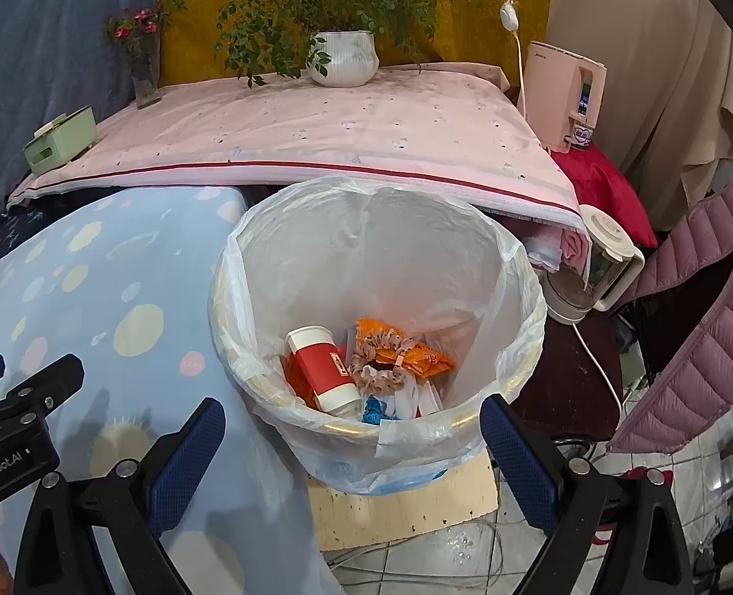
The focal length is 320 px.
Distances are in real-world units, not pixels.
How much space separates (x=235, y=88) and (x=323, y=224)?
0.70m

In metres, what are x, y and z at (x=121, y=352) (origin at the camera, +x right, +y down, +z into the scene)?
(-0.189, 0.041, 0.189)

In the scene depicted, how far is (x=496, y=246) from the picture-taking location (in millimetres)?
263

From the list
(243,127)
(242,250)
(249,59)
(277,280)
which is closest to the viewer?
(242,250)

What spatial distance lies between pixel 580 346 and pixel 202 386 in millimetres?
643

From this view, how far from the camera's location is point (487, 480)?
0.35m

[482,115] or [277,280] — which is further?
[482,115]

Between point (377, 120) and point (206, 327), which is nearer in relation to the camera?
point (206, 327)

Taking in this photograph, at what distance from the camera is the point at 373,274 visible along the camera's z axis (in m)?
0.38

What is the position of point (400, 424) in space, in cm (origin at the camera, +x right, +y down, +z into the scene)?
(1.7, 6.3, 14.9)

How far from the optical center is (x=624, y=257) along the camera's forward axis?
40.9 cm

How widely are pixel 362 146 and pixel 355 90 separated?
0.35 meters

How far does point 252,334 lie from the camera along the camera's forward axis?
0.20 meters

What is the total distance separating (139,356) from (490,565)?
3.150ft

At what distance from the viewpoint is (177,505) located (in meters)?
0.06

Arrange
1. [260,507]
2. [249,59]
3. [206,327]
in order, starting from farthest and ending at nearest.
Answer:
[249,59] → [206,327] → [260,507]

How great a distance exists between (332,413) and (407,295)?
0.17m

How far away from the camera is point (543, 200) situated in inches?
11.22

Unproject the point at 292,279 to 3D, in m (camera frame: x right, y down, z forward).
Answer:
(-0.078, -0.020, 0.329)

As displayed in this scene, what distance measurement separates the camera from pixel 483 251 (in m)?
0.28

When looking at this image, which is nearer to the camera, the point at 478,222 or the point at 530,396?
the point at 478,222

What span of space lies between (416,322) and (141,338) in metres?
0.31

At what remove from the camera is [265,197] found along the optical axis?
0.36 m
